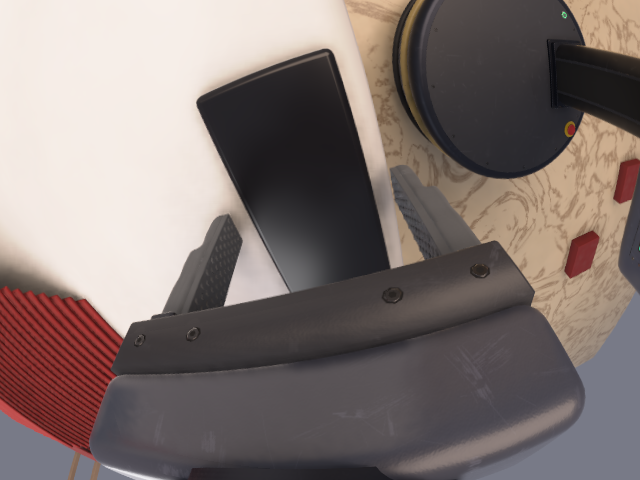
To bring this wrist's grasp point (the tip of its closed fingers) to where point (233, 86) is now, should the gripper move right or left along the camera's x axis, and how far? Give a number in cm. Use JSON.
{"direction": "left", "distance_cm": 3.4}

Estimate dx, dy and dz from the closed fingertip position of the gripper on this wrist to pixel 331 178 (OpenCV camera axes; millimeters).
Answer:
(10, -12, -12)

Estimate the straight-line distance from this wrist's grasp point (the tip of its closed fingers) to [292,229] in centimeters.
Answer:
1.7

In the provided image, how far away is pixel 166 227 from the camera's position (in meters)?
0.164

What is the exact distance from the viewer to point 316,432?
41mm

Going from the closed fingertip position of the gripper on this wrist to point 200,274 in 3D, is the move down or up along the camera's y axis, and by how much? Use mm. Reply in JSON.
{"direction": "down", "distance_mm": 32}

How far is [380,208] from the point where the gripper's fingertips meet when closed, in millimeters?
41

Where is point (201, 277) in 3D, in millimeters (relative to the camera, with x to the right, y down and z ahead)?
(-49, 15, 113)

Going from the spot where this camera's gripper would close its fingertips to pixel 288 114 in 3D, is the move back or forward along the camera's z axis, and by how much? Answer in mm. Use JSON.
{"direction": "back", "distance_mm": 31}

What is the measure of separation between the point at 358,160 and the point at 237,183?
0.061m

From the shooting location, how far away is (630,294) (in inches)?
60.61

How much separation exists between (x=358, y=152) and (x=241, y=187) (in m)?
0.061

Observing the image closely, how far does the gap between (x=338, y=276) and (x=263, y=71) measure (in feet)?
0.404

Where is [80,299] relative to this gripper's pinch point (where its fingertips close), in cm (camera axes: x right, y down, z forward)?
(-21.4, 7.3, 4.7)

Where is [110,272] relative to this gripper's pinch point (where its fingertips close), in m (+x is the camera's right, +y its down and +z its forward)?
(-0.156, 0.043, 0.030)

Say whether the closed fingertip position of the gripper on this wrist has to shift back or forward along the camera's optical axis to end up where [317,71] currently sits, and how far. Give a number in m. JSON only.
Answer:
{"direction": "back", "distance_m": 0.042}

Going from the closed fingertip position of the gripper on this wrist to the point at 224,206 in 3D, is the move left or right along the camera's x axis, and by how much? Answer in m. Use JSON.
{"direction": "left", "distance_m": 0.049}

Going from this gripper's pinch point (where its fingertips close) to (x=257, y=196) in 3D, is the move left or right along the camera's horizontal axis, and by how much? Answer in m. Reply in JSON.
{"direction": "left", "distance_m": 0.027}

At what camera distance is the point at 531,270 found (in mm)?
1238

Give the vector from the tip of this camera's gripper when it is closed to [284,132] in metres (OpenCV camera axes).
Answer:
(-0.012, -0.031, -0.027)
